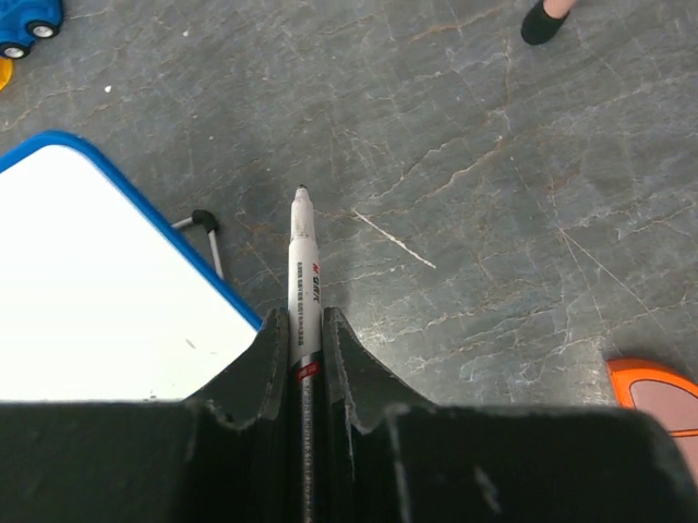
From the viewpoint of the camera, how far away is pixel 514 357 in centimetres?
28.4

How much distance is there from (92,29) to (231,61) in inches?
6.96

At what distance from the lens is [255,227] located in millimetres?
354

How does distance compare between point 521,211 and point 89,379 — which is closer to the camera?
point 521,211

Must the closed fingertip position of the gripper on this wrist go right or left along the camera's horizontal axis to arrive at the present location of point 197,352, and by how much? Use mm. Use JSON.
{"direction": "left", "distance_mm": 84}

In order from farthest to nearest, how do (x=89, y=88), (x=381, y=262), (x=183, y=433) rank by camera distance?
(x=89, y=88), (x=381, y=262), (x=183, y=433)

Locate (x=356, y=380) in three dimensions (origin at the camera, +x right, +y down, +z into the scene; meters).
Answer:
(0.001, 0.022, 0.088)

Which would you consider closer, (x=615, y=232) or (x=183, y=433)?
(x=183, y=433)

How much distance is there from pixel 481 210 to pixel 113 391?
28.7 centimetres

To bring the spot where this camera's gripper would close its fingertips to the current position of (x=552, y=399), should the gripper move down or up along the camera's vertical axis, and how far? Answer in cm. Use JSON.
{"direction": "down", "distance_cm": 6.1}

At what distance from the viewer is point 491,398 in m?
0.288

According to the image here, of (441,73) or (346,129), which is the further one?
(346,129)

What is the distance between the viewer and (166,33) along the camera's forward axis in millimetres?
394

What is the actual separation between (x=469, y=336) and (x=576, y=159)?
0.118m

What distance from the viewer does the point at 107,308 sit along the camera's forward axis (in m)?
0.268

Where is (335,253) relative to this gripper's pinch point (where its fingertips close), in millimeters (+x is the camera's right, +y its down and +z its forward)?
(2, -23, 180)

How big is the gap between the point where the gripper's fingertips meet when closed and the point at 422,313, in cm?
16.7

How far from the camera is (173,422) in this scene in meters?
0.032

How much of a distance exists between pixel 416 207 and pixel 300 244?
0.171m

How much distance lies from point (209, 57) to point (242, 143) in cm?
8.2

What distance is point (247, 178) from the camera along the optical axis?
1.175ft

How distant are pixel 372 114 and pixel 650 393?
224 mm

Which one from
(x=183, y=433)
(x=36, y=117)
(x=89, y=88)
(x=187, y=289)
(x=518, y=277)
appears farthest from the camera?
(x=36, y=117)

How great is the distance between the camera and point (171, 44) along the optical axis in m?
0.391

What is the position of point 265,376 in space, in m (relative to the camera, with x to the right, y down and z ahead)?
(-0.016, 0.022, 0.089)

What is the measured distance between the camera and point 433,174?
0.304m

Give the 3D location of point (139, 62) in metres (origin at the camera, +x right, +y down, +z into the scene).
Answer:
(-0.187, -0.177, 0.405)
